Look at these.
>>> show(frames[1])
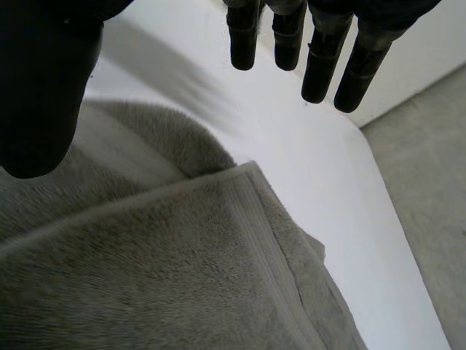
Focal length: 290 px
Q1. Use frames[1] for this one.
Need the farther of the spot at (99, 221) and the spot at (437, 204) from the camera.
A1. Between the spot at (99, 221) and the spot at (437, 204), the greater distance from the camera belongs to the spot at (437, 204).

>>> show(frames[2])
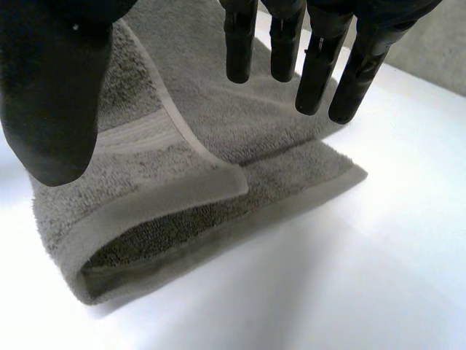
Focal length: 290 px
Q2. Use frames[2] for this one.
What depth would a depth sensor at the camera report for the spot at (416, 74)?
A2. The camera is separated from the spot at (416, 74) by 24.6 inches.

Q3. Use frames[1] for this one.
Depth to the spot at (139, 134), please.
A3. Measured from the camera, the spot at (139, 134) is 9.5 inches away.

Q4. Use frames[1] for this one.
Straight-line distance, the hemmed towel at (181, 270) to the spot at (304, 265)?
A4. The segment joining the hemmed towel at (181, 270) and the spot at (304, 265) has a length of 5.6 inches.

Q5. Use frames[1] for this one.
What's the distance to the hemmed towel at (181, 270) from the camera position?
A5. Seen from the camera, the hemmed towel at (181, 270) lies at a depth of 8.1 inches.

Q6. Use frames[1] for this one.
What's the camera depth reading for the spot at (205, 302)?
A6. The spot at (205, 302) has a depth from the camera of 8.1 inches.

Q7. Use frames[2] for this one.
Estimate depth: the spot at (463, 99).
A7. The range from the camera to the spot at (463, 99) is 22.1 inches.

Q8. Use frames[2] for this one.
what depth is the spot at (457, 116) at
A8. The camera depth at the spot at (457, 116) is 19.6 inches.

